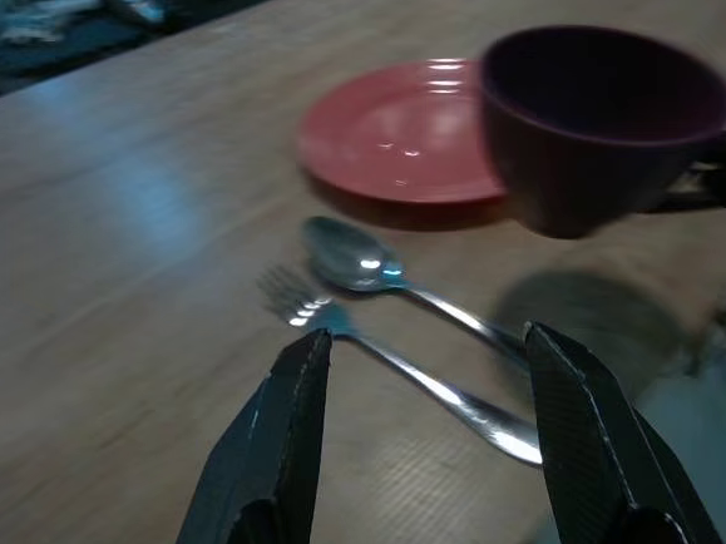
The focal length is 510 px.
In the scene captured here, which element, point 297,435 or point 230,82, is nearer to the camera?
point 297,435

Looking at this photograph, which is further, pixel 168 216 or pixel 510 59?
pixel 168 216

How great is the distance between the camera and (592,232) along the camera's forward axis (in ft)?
0.704

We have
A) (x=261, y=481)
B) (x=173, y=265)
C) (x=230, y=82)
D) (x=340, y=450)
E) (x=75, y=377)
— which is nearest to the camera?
(x=261, y=481)

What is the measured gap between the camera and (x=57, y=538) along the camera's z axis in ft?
0.680

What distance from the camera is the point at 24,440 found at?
9.56 inches

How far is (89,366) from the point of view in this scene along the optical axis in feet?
0.892

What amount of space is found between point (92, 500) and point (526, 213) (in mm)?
219

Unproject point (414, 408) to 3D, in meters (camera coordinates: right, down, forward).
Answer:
(0.023, 0.060, 0.227)

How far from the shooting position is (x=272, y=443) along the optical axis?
0.241ft

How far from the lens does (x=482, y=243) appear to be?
0.974 ft

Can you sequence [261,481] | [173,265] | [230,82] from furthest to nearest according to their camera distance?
[230,82] > [173,265] > [261,481]

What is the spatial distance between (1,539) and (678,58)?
337 millimetres

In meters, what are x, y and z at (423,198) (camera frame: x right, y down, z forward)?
(0.037, -0.044, 0.312)

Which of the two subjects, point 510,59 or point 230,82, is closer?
point 510,59

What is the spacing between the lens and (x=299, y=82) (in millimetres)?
500

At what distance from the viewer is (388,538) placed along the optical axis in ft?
0.619

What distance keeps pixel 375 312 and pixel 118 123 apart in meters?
0.355

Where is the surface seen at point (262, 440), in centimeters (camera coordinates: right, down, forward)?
(-1.4, 2.4, 7.4)

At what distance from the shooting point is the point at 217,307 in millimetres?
290

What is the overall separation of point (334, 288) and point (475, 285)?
78mm

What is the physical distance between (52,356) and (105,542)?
11.8cm

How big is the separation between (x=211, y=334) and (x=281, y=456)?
217mm
